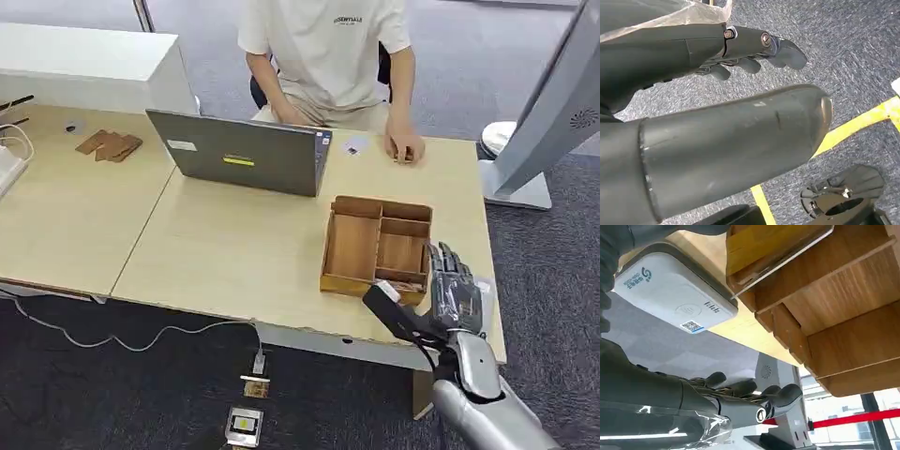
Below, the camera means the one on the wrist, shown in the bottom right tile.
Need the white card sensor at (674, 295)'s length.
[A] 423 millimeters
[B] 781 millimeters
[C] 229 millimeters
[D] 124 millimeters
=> [D]
